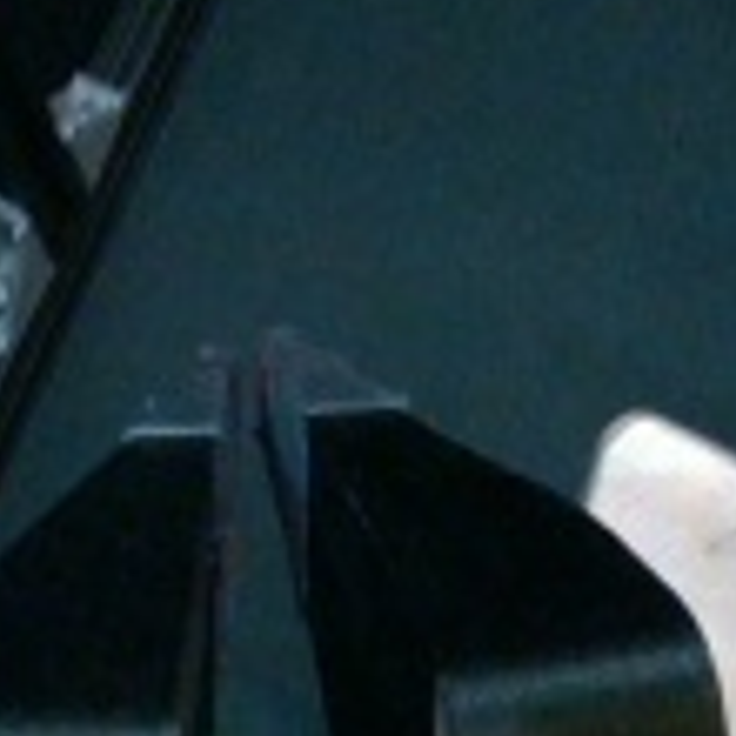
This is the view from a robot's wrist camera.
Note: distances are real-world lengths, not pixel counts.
Question: Calculate the distance from point (190,351) to point (672,16). A rough figure will do.
Answer: 18 centimeters

Question: Estimate how far from the lens point (712,411) is. A rough figure will do.
Answer: 33 centimeters

Question: please estimate depth for point (56,572)
A rough figure will do.
Answer: 9 centimeters

Question: need distance point (56,572) to point (418,337)
A rough figure will do.
Answer: 25 centimeters

Question: Judge whether point (418,337) lies more than 70 centimeters away from the camera. Write 1 for yes and 0 for no.
Answer: 0

Question: Point (632,130) — depth? A rough figure will do.
Answer: 35 centimeters

